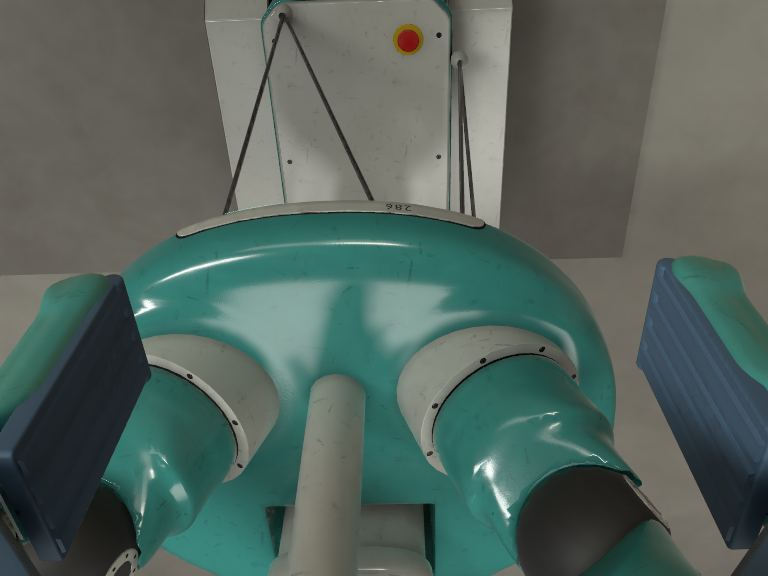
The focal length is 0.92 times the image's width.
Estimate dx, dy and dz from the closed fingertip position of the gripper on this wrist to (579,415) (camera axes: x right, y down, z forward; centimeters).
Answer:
(14.9, 9.3, 41.1)

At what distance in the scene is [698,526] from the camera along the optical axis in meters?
2.131

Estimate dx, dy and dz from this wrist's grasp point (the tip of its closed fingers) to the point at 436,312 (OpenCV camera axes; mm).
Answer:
(44, 15, 471)

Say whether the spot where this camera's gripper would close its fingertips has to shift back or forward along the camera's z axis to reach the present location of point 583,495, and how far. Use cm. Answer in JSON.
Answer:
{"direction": "forward", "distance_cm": 35.6}

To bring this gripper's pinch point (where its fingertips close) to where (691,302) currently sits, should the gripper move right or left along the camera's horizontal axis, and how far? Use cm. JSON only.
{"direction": "right", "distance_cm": 4.9}

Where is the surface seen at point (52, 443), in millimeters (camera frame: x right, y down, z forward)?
(-49, 23, 105)

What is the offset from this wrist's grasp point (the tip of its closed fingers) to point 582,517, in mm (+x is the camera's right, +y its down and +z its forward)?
(133, 150, 345)

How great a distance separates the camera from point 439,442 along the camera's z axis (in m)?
0.597

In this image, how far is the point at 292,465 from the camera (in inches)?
28.24

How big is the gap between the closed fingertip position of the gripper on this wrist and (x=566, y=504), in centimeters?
40.3

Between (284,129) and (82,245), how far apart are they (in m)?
0.660

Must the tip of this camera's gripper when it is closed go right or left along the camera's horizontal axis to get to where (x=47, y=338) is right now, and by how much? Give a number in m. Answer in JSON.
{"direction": "left", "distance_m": 0.055}

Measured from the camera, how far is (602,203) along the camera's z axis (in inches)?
59.66

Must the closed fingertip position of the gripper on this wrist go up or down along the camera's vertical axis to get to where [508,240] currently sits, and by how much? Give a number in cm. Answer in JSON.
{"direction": "up", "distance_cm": 4.7}

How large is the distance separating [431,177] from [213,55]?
421 millimetres

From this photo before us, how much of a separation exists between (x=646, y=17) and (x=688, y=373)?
1359 millimetres

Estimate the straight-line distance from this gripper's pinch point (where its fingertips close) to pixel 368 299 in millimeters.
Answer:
466

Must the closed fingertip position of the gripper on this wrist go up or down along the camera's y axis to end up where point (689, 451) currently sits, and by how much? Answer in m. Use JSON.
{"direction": "down", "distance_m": 0.021}

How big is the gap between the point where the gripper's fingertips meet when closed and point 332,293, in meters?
0.465

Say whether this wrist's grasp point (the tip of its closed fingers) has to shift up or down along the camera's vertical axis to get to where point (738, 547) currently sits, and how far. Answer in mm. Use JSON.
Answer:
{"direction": "down", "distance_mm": 33}
